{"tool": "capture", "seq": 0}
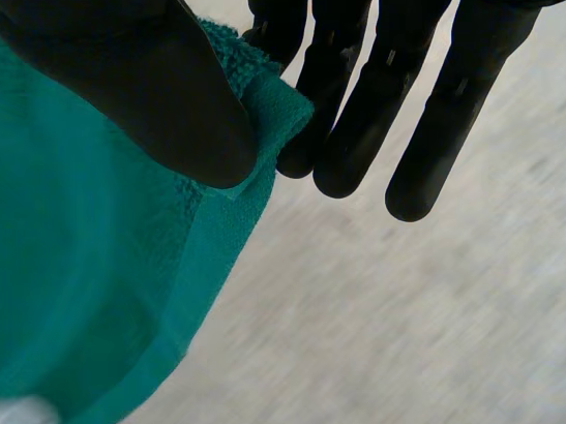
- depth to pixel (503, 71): 0.653 meters
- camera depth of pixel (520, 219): 0.593 meters
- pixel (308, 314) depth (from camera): 0.541 meters
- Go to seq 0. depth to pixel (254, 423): 0.504 meters
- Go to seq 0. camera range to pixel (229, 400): 0.509 meters
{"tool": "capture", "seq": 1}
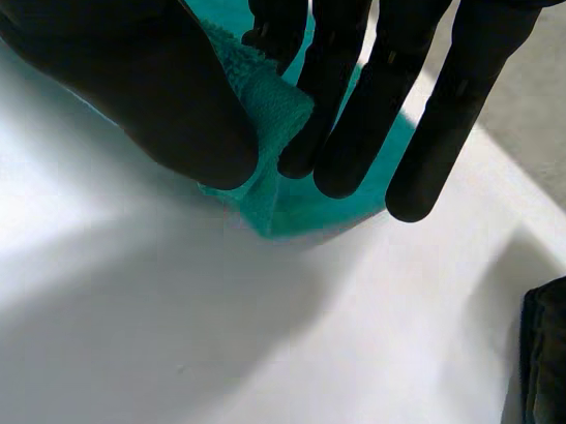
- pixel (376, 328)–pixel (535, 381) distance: 0.100 meters
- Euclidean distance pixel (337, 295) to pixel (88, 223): 0.121 meters
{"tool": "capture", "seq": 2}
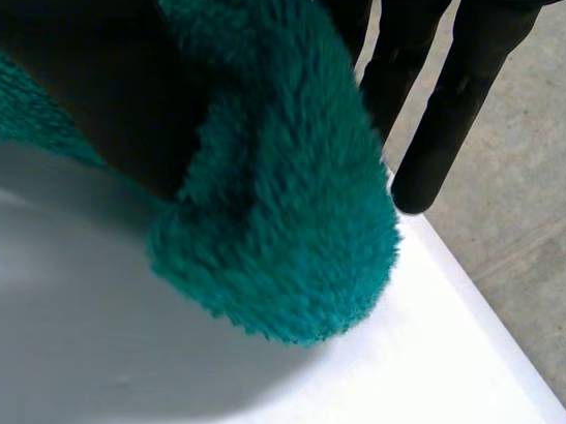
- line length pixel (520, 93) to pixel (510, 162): 0.110 meters
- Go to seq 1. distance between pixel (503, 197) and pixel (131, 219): 0.409 meters
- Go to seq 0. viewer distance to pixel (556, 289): 0.569 meters
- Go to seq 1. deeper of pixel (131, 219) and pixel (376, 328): Pixel (376, 328)
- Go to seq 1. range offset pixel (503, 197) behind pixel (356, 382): 0.260 meters
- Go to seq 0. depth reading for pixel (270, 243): 0.563 meters
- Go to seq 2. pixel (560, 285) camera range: 0.538 meters
